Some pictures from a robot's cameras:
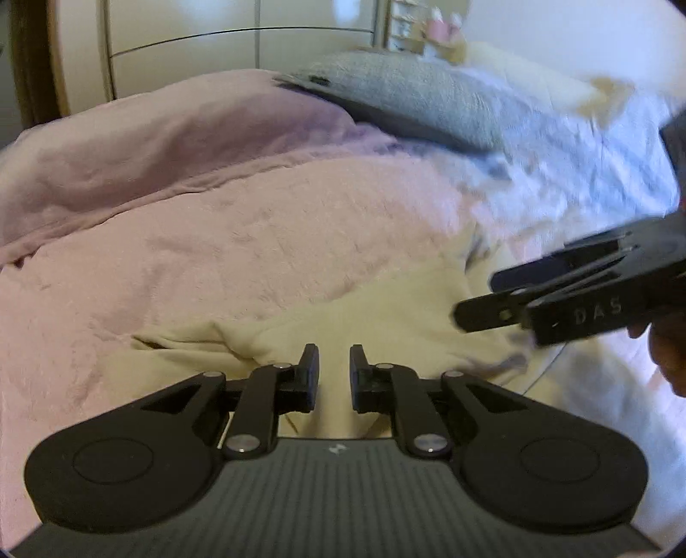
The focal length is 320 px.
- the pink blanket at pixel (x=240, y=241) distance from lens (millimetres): 316
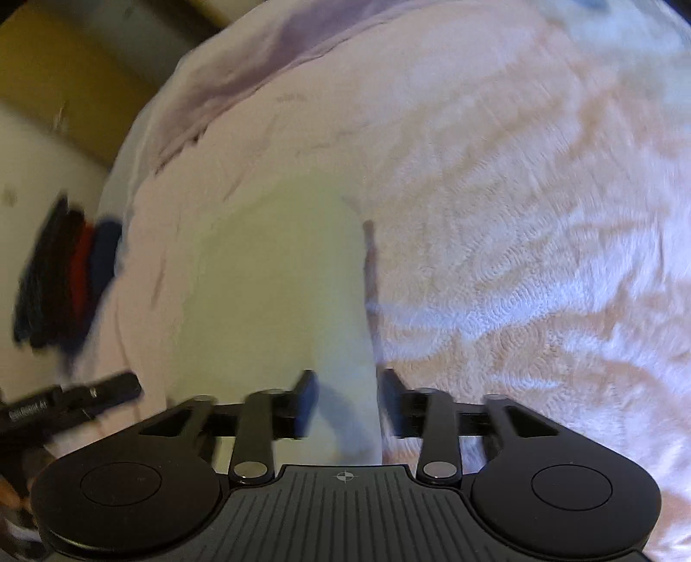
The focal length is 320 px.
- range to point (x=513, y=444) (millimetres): 61
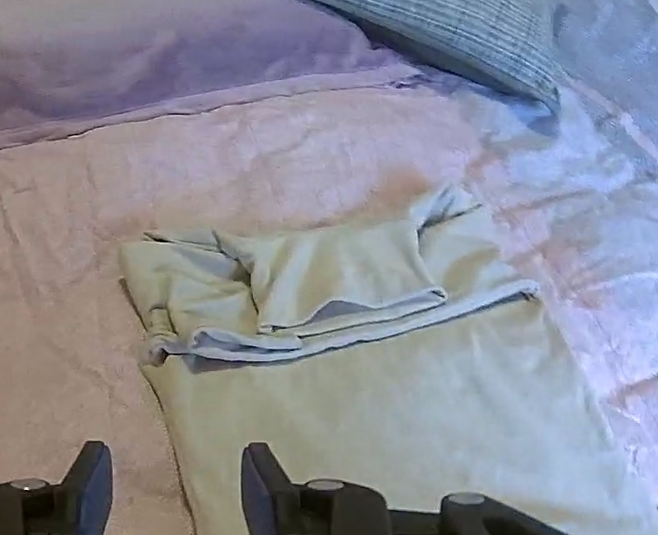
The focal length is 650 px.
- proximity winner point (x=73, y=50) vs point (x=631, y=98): point (x=73, y=50)
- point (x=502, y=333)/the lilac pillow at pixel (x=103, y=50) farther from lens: lilac pillow at pixel (x=103, y=50)
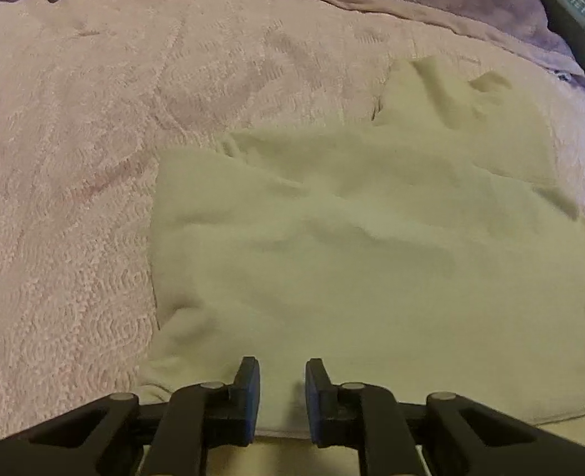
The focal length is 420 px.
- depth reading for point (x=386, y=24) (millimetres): 361
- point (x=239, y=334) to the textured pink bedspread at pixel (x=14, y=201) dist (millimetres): 147
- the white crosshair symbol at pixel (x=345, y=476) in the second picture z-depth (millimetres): 57
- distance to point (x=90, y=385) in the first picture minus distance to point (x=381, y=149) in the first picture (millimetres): -326
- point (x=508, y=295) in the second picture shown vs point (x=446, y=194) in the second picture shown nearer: point (x=508, y=295) in the second picture shown
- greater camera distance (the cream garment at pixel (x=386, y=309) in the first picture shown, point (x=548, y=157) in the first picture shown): point (x=548, y=157) in the first picture shown
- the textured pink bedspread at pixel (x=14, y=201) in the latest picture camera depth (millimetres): 192
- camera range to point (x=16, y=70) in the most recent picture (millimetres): 244
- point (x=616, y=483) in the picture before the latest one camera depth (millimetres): 476
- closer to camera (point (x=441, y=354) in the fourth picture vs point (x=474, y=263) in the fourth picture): point (x=441, y=354) in the fourth picture
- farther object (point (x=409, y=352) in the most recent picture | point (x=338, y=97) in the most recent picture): point (x=338, y=97) in the most recent picture
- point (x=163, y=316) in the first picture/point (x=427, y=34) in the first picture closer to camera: point (x=163, y=316) in the first picture
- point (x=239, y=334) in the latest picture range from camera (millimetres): 163
